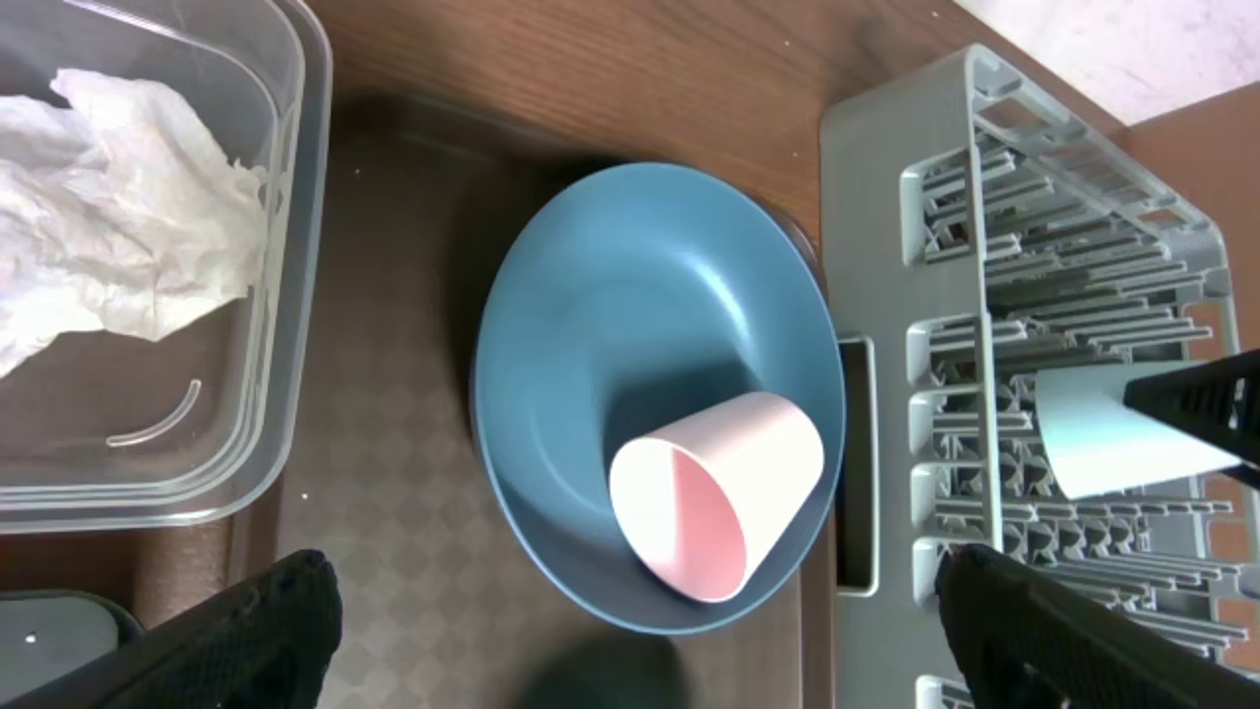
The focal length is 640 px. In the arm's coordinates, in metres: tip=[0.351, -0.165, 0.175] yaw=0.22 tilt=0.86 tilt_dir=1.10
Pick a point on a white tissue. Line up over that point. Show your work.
White tissue: pixel (132, 219)
Going straight down, the gripper lands at: (348, 506)
Error right in the picture ≈ -0.071 m
Error up in the picture ≈ 0.077 m
Picture right, in the arm's axes = (cos(yaw), sin(yaw)) = (cos(0.22), sin(0.22)) = (0.976, 0.218)
Picture up, in the arm's axes = (-sin(yaw), cos(yaw)) = (-0.218, 0.976)
Move = error right * picture right + error up * picture up = -0.071 * (0.976, 0.218) + 0.077 * (-0.218, 0.976) = (-0.086, 0.060) m
Goal = tip + move = (0.351, -0.165) + (-0.086, 0.060) = (0.265, -0.105) m
Distance to move = sqrt((-0.086)^2 + 0.060^2) = 0.105 m
Lined up already (within 0.02 m)? 0.105 >= 0.02, so no
